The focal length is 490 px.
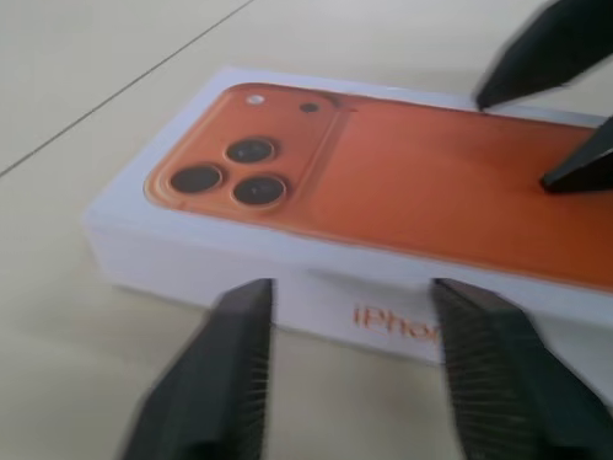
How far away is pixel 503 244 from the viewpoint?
11.5cm

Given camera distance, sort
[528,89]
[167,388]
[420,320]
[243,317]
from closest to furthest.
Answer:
[167,388]
[243,317]
[420,320]
[528,89]

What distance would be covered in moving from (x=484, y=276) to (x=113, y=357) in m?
0.10

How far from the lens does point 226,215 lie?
0.13 m

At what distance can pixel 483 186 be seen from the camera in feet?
0.44

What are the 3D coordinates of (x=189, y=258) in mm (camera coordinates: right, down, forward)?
(-31, 8, 129)

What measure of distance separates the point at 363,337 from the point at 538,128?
0.09 metres

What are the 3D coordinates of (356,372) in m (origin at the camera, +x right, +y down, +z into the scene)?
(0.013, 0.036, 0.122)

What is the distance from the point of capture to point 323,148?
0.492 feet

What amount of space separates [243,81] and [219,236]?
3.25 inches

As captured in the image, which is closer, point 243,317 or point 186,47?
point 243,317

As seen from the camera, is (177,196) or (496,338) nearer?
(496,338)

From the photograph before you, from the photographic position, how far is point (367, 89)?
177mm

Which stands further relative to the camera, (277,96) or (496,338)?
(277,96)

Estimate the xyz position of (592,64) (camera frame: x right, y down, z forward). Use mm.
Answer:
(91, -52, 155)

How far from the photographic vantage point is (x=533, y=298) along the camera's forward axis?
0.348 feet

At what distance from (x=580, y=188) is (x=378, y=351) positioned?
69 millimetres

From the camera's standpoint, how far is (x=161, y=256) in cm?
13.2

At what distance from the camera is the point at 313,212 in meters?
0.13

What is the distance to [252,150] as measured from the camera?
0.494 ft

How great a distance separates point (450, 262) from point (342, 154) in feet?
0.17

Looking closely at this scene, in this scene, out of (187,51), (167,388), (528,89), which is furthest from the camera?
(187,51)

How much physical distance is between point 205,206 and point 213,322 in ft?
0.17
